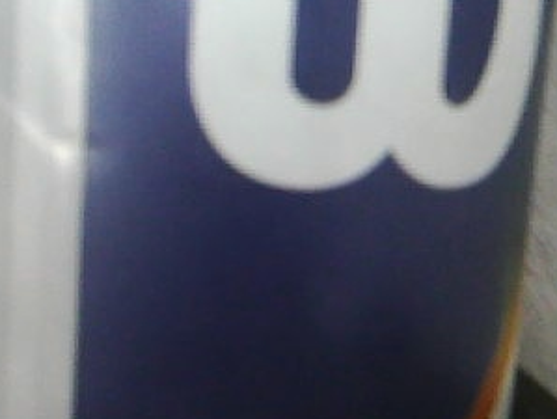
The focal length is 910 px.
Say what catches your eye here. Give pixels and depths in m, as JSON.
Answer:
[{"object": "can", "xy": [233, 198], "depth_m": 0.066}]

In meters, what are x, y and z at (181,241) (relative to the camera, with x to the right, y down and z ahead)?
(-0.007, 0.002, 0.065)

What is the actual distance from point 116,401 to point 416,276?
0.03 metres

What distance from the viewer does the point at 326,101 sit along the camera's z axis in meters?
0.07

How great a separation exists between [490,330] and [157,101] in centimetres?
3.7

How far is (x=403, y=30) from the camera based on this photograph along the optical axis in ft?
0.23

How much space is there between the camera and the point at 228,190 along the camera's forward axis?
0.07 meters

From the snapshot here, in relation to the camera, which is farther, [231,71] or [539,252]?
[539,252]

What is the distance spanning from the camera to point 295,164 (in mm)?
67

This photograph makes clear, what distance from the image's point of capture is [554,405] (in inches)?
3.66

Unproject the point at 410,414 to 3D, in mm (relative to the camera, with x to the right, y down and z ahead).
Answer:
(10, 16, 77)

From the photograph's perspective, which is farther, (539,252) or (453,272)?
(539,252)

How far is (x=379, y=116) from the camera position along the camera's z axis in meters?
0.07

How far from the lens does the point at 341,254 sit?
7.0 cm

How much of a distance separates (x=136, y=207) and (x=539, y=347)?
0.727 feet

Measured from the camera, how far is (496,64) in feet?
0.25
